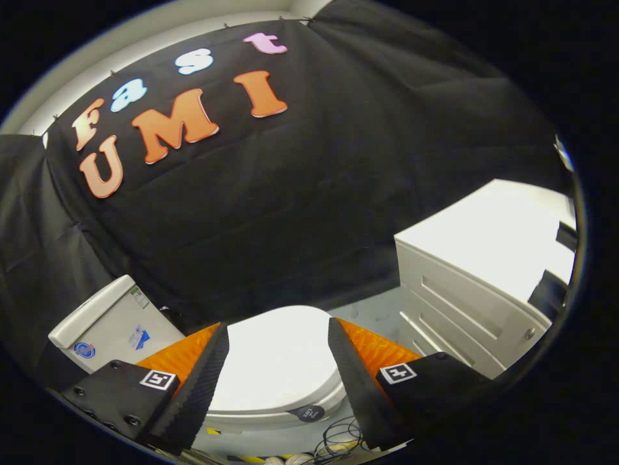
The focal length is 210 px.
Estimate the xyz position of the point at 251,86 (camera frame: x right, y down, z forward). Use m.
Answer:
(-0.242, -0.836, 0.777)

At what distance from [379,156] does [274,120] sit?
21.68 inches

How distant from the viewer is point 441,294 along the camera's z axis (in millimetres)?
335

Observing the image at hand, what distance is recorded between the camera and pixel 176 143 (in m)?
0.76

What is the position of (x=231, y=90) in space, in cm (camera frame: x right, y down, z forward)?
(-34.0, -81.1, 75.3)

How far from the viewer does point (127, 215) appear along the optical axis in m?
0.80

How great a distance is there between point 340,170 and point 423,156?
1.677ft

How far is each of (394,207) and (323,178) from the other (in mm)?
428

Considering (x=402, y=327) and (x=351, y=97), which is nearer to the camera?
(x=402, y=327)

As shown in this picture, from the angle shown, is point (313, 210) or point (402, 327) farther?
point (313, 210)

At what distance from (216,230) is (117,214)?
603 mm

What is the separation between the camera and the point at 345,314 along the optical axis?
103.6 cm

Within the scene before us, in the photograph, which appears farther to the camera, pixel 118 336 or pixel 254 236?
pixel 254 236

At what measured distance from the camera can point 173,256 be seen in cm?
93.9

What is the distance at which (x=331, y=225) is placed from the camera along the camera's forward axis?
3.414 ft

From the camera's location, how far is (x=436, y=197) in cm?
106.8

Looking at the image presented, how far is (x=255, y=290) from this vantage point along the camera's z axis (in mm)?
1094
